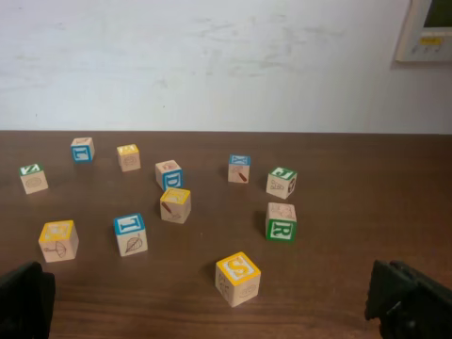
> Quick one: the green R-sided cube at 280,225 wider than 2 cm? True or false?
True.
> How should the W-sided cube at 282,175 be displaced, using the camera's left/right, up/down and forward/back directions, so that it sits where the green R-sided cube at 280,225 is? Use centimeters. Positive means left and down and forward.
(2.4, 5.3, -7.5)
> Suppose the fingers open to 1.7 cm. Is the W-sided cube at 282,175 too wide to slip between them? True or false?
True.
